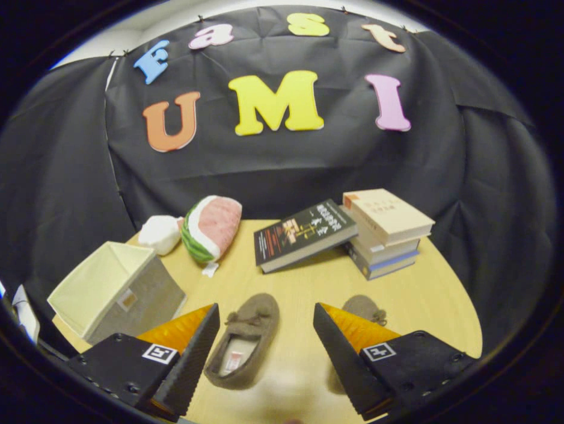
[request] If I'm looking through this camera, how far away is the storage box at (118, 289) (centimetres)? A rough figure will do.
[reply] 21
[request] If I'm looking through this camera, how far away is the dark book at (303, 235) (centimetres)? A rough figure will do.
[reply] 47
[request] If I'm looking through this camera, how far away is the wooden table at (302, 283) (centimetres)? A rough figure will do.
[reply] 42
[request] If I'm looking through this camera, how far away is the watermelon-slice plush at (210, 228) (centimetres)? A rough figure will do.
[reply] 50
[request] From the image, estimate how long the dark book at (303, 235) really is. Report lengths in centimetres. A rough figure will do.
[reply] 26
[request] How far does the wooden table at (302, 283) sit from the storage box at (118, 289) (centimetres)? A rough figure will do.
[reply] 38
